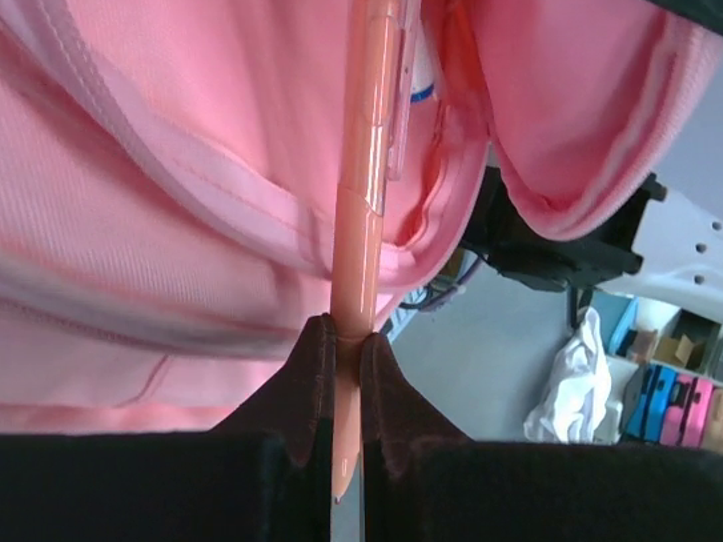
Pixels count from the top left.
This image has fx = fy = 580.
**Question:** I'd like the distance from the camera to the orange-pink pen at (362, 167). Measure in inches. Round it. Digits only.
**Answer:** 5

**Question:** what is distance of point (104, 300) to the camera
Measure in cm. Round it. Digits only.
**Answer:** 12

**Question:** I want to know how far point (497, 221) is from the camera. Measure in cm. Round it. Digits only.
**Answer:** 38

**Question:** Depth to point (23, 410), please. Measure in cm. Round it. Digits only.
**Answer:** 14

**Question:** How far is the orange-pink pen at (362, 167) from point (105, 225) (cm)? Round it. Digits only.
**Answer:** 6

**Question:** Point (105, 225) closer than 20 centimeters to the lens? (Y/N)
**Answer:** Y

